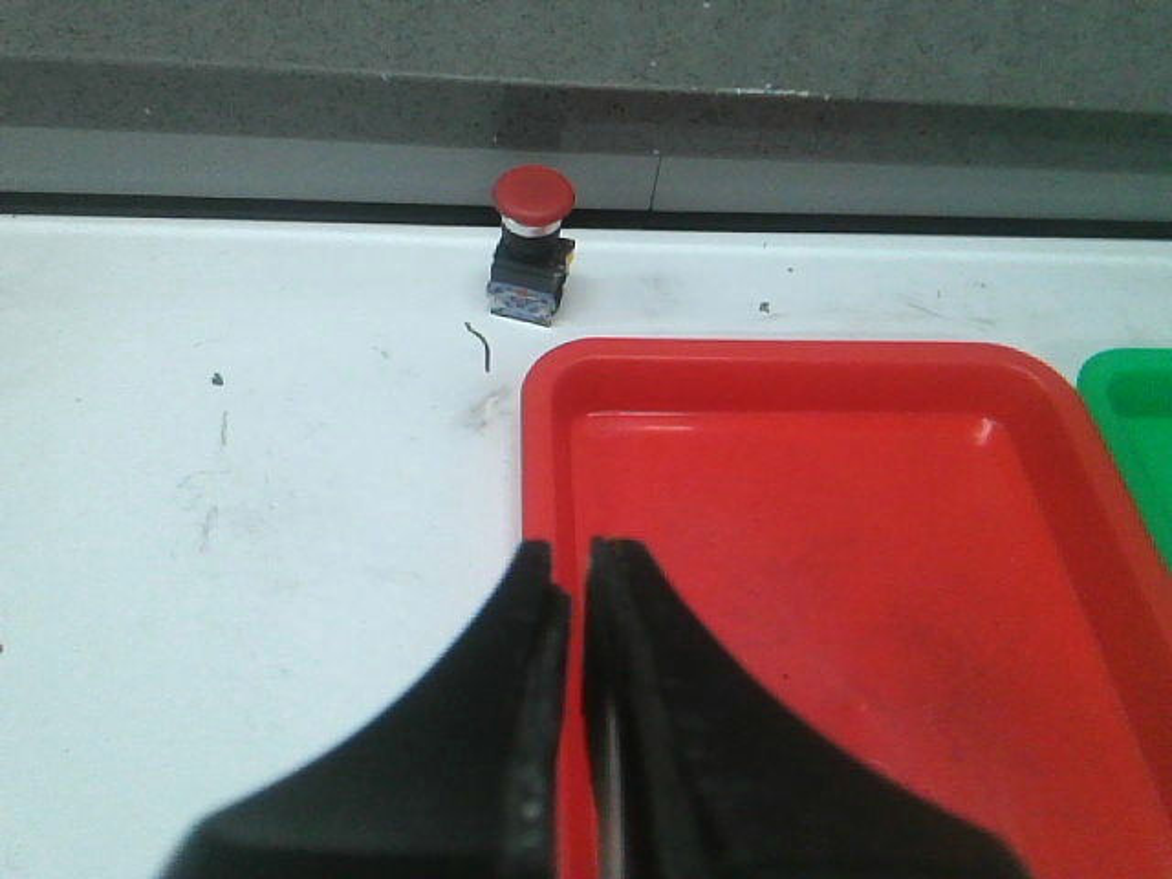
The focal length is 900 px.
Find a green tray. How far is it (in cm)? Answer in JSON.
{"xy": [1125, 383], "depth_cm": 44.2}
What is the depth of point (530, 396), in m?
0.399
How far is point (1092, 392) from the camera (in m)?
0.428
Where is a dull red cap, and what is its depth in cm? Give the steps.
Position in the image: (531, 193)
Opposite edges: (493, 195), (574, 195)
Size in the image = 574 - 493 = 81 px
True size ~ 3.7 cm
Distance = focal length * true size / size in the image = 900 * 3.7 / 81 = 41.1 cm
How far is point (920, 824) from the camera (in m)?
0.061
